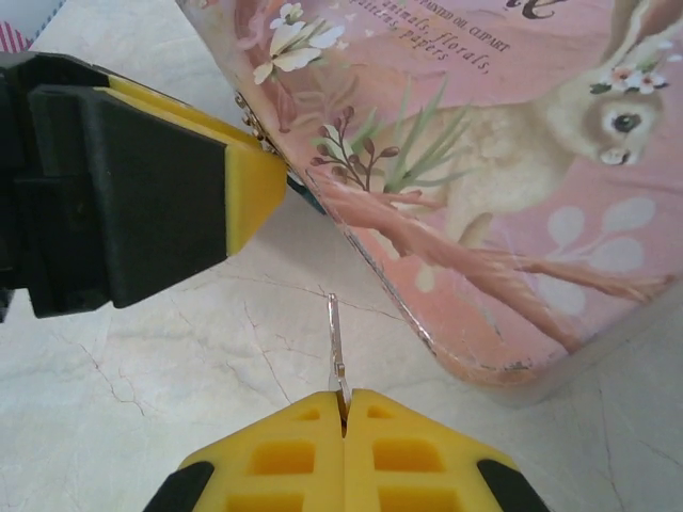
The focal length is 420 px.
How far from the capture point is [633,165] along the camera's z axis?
0.261 ft

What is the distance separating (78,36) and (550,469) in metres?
0.557

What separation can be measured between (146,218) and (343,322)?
0.100 metres

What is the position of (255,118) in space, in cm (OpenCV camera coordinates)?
(-2.7, -4.6, 13.8)

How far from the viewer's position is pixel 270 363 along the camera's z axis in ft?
0.640

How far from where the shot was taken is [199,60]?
0.323 m

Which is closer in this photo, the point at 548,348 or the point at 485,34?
the point at 548,348

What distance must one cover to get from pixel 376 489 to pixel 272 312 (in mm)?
152

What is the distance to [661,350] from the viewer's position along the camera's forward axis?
0.444ft

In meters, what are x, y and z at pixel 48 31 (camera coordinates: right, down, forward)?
(-0.340, -0.267, 0.491)

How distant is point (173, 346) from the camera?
0.224 metres

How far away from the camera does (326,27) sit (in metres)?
0.135

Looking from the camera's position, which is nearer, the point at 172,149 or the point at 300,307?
the point at 172,149

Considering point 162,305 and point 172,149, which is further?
point 162,305

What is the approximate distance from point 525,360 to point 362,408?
0.032 meters

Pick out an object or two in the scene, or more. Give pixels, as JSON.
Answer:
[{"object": "padlock", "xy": [308, 196]}]

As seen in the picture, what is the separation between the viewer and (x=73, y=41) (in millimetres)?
449

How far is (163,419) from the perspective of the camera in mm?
209
